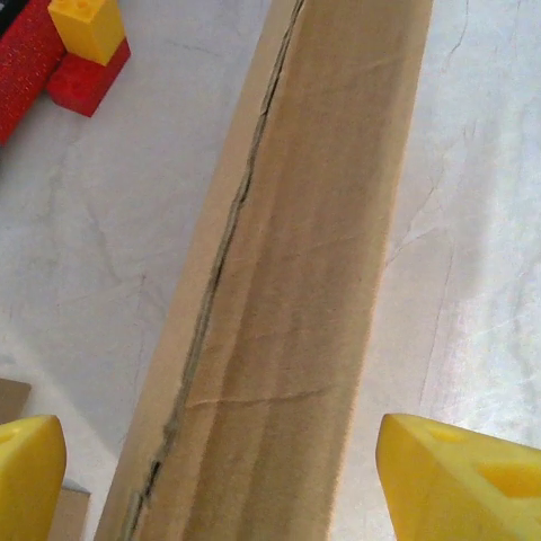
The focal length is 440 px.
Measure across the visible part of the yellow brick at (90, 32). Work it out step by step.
True span: about 4.6 cm
Edges: (59, 32), (124, 32)
Span in pixels = 124 - 59 = 65 px
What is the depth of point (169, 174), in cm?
31.0
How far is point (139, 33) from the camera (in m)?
0.346
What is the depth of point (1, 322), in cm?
28.3
